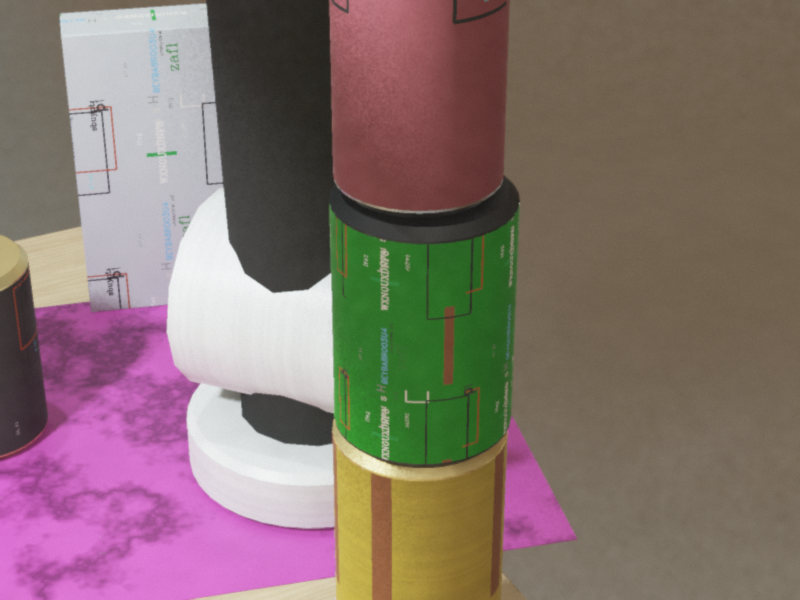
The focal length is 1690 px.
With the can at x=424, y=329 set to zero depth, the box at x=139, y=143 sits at 37.4 cm.
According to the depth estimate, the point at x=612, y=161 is 283.0 cm from the camera.
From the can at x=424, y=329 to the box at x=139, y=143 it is 42.2 cm.
